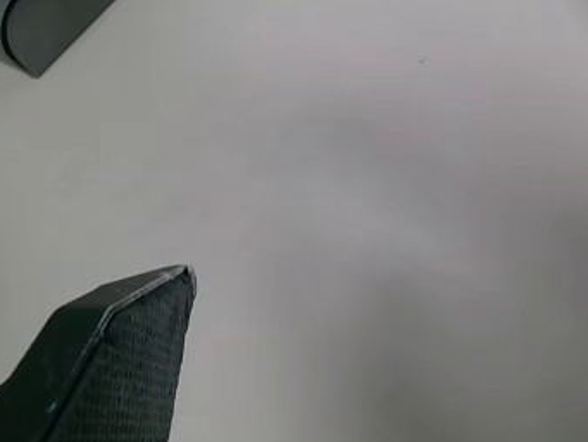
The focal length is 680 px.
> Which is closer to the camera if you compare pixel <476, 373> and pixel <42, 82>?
pixel <476, 373>
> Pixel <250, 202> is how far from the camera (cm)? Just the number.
20.2
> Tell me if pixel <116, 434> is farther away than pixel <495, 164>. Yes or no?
no
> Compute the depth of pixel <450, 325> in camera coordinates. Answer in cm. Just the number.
17.5
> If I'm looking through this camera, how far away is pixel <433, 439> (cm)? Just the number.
16.0
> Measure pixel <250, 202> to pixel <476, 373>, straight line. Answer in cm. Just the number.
8.0
